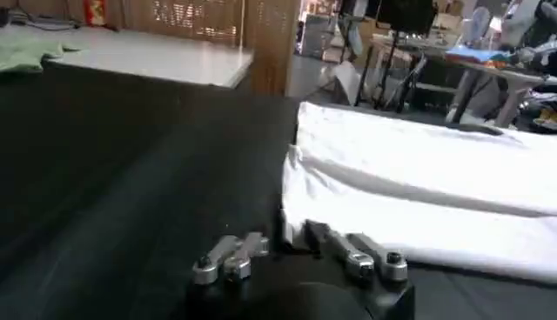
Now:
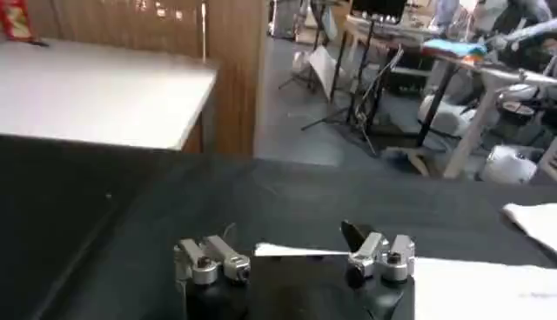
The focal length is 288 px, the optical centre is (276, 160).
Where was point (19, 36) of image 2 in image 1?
[96, 24]
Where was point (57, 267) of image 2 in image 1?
[148, 123]
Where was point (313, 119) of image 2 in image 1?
hidden
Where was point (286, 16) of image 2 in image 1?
[314, 37]
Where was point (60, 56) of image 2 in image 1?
[126, 37]
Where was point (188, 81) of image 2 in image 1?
[229, 57]
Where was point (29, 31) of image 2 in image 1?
[103, 20]
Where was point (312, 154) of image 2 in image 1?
hidden
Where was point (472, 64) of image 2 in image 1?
[493, 68]
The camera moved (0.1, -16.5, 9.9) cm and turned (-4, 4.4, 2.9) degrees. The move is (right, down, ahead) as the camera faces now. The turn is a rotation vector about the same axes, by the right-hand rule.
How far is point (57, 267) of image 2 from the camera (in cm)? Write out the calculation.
Same point in image 1: (148, 123)
Lens distortion: small
Without the rotation = (148, 123) rotated by (4, -4.4, -2.9) degrees = (117, 108)
Parallax in y = 108 − 267 = -159 px
Pixels from centre = 108 − 160 = -52 px
Depth = (focal length × move down − pixels from centre × move ahead) ÷ parallax = (288 × (-16.5) − (-52) × 9.9) ÷ (-159) = (-4752 − (-514.8)) ÷ (-159) = -4237.2 ÷ (-159) = 26.6 cm
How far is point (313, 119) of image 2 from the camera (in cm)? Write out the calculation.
Same point in image 1: hidden, so can't triangulate
Estimated depth ≈ 279.6 cm
